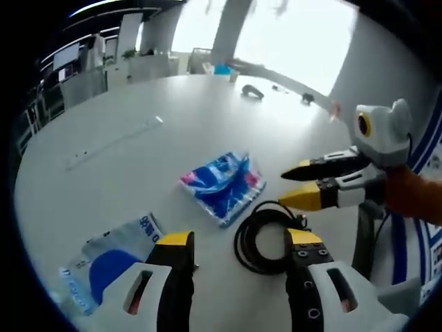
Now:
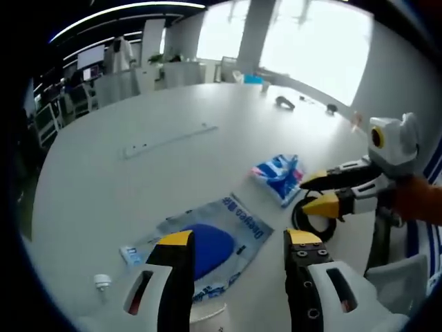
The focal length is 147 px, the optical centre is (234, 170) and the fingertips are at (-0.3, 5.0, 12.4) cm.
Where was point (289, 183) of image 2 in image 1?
[235, 192]
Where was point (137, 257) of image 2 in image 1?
[71, 279]
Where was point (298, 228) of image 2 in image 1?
[240, 254]
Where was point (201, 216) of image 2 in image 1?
[118, 240]
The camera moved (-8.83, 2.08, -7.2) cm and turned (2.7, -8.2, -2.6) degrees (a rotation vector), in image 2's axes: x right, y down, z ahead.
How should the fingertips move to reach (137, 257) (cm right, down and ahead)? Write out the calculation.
Match in image 1: (71, 279)
Lens distortion: too large to triangulate
Estimated depth ≈ 14.3 cm
Right of the camera ≈ -13.6 cm
Down from the camera ≈ 12.1 cm
From the fingertips = (right, down, depth) - fingertips = (-13.6, 12.1, 14.3) - (-0.3, 5.0, 12.4) = (-13.3, 7.1, 1.9) cm
Would closing now pinch that exact spot? no
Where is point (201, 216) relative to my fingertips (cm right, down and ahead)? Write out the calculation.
Match in image 1: (118, 240)
Lens distortion: too large to triangulate
Estimated depth ≈ 22.2 cm
Right of the camera ≈ -5.3 cm
Down from the camera ≈ 7.4 cm
From the fingertips = (right, down, depth) - fingertips = (-5.3, 7.4, 22.2) - (-0.3, 5.0, 12.4) = (-5.0, 2.4, 9.8) cm
Would closing now pinch that exact spot? no
